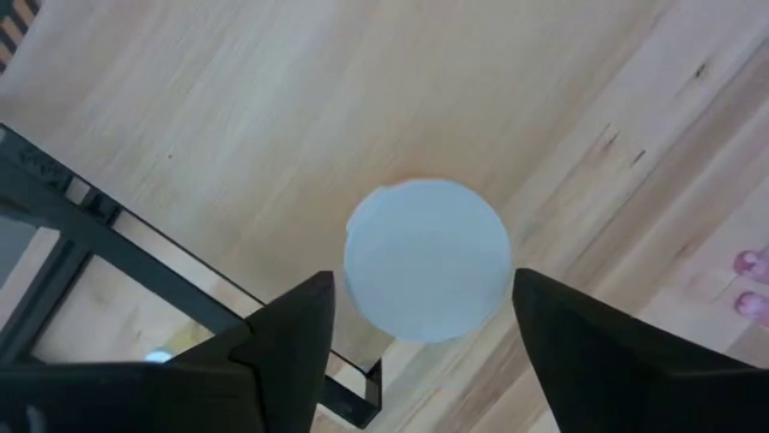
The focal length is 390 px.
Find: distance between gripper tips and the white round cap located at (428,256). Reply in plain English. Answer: The separation between the fingertips and the white round cap located at (428,256) measures 0.5 inches.
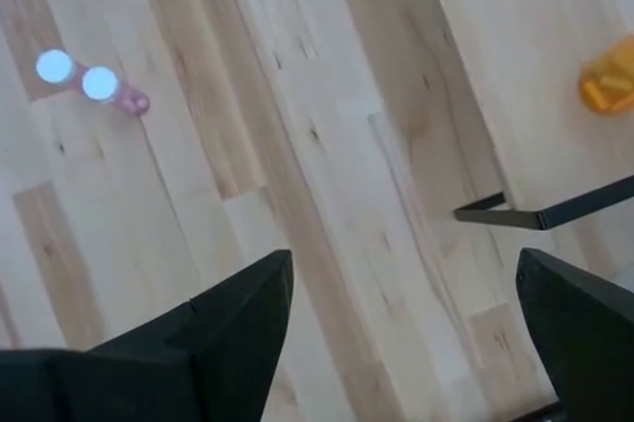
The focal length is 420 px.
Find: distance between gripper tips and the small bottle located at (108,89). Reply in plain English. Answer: The separation between the fingertips and the small bottle located at (108,89) measures 12.7 inches.
